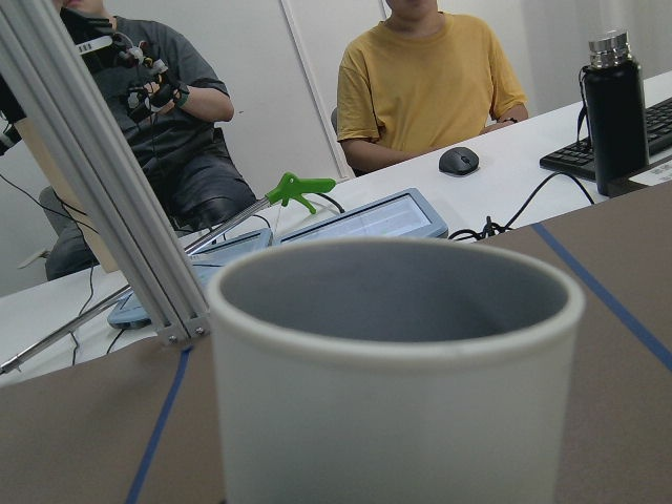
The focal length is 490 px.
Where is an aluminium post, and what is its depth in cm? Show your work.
Location: (96, 179)
Edges: (70, 184), (130, 152)
Apparent size = √((130 - 70)² + (184 - 152)²) = 68 px
Actual size ≈ 6.4 cm
Depth = focal length · actual size / apparent size = 490 · 6.4 / 68 = 46.1 cm
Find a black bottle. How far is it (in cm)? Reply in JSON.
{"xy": [618, 105], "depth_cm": 65.4}
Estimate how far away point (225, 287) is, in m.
0.121
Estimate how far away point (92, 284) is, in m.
1.166
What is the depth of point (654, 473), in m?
0.261
